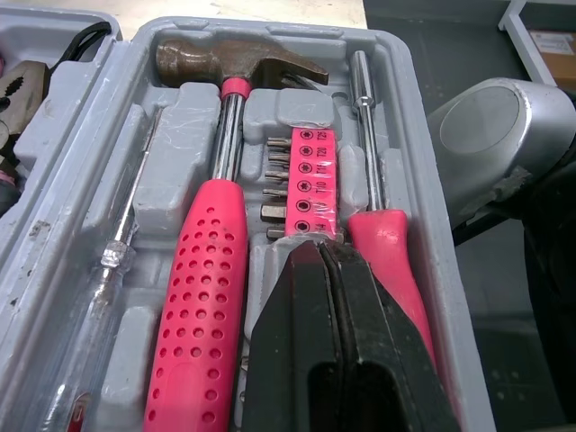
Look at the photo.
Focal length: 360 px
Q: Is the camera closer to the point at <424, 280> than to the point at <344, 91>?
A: yes
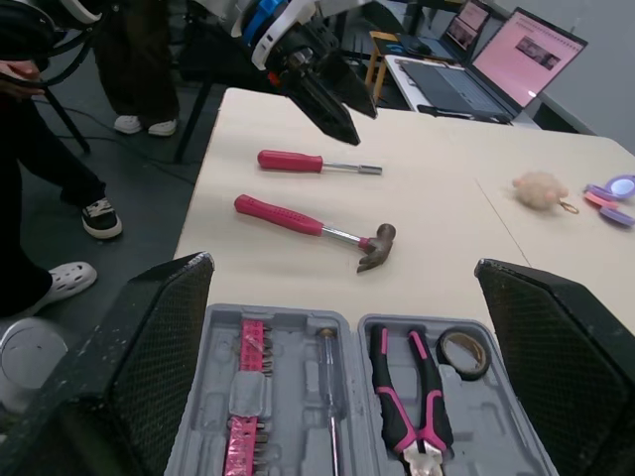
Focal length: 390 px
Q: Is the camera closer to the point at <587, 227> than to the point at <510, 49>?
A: yes
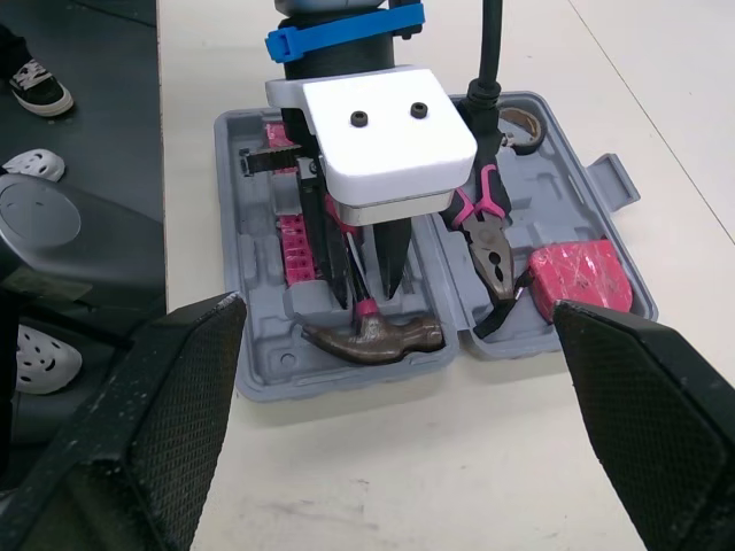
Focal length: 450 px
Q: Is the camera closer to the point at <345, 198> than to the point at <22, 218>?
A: yes
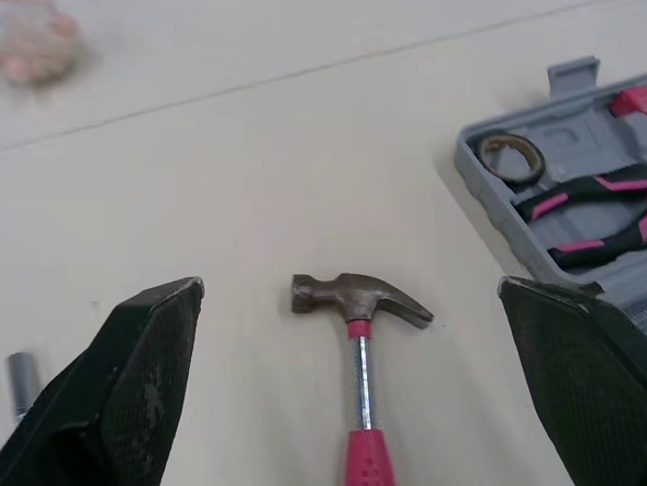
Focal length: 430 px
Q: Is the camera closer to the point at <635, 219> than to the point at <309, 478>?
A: no
